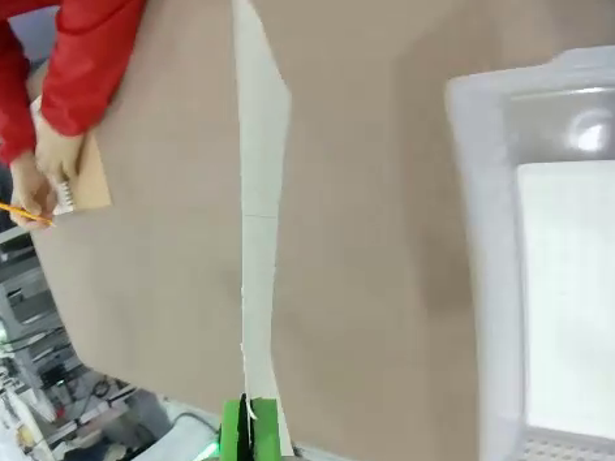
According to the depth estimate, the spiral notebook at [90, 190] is 680 mm from the camera.
